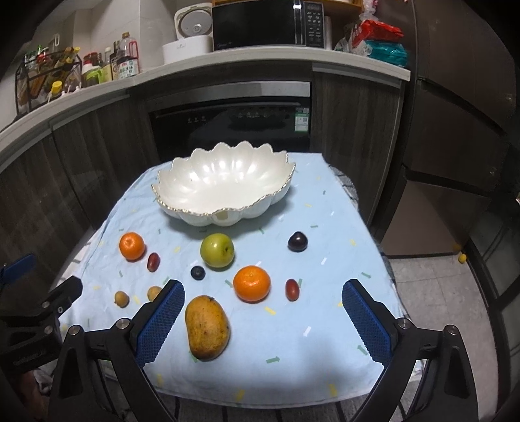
gripper opening for the green apple (millimeters): 48
the dark plum at (297, 242) to the blueberry at (197, 272) dist (millimeters): 149
Euclidean distance the mango at (207, 327) to the white scalloped bowl at (260, 204) (millimeters): 184
sensor-to-dark plum distance (millimeters): 287
